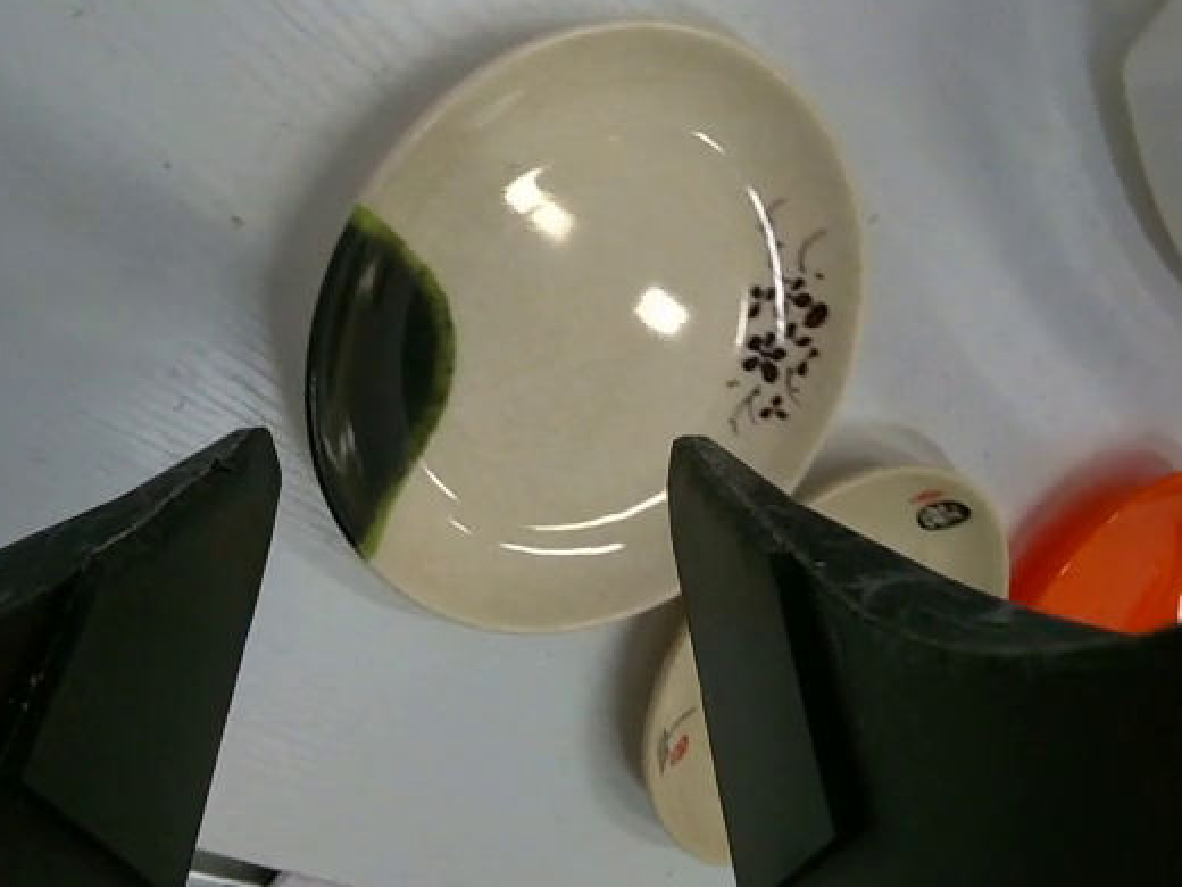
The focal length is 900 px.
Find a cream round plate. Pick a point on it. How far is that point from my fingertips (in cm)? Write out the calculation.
Where the fingertips would meet: at (468, 450), depth ≈ 14.9 cm
Cream round plate: at (596, 262), depth ≈ 21.8 cm
Ahead = object depth - fingertip depth = 21.8 - 14.9 = 6.9 cm
Right of the fingertips ≈ 2.9 cm
Down from the fingertips ≈ -3.8 cm
Straight-line distance = sqrt(ahead^2 + right^2 + down^2) = sqrt(6.9^2 + 2.9^2 + (-3.8)^2) = 8.4 cm
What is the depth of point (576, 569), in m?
0.240
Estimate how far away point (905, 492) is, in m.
0.287
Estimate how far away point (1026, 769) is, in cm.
5.2
